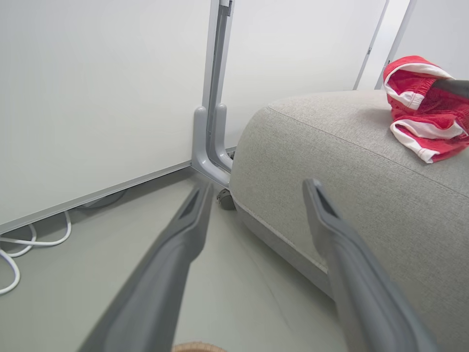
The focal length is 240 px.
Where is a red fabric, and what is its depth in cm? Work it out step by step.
Position in the image: (426, 105)
Endpoints: (394, 61), (457, 153)
Apparent size = √((457 − 394)² + (153 − 61)²) = 112 px
Real size ≈ 16.2 cm
Depth = focal length × real size / apparent size = 240 × 16.2 / 112 = 34.7 cm
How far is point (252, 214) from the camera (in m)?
0.505
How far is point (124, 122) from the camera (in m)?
0.509
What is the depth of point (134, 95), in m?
0.497
